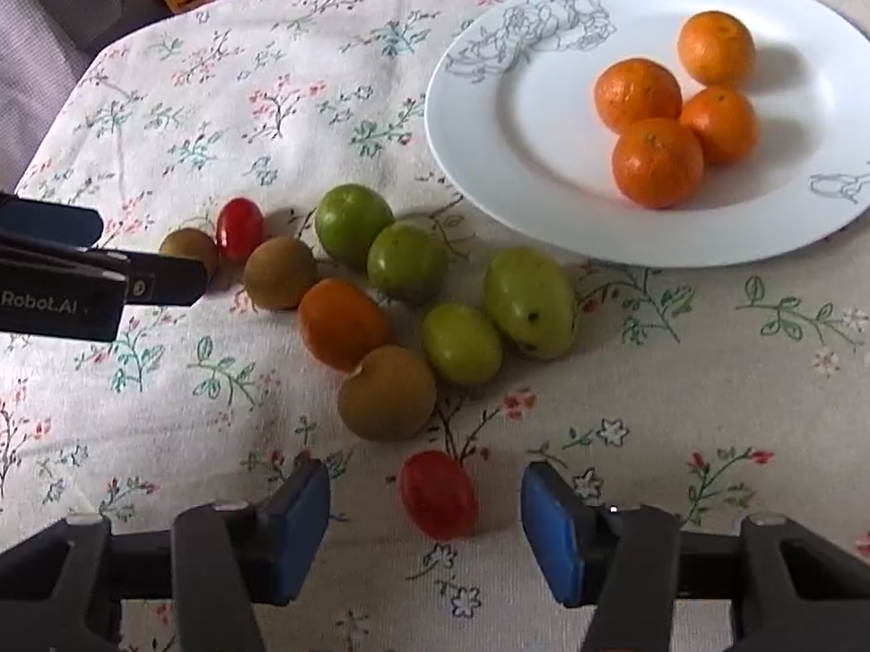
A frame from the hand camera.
**Thinking about the white plate at [517, 134], would the cherry tomato at [438, 494] need to go farther away from the camera or closer to the camera to end up in the same spot? Answer in JSON.**
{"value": "farther"}

**Considering only width, is the cherry tomato at [438, 494] narrow enough to pass between fingers opened to 8.1 millimeters? Answer in JSON.**
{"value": false}

**is the brown fruit at [387, 397] narrow enough for a gripper opening of 50 millimeters? Answer in JSON.**
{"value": true}

**From the cherry tomato at [438, 494], is the white plate at [517, 134] down or up in the frame? Answer in JSON.**
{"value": "up"}

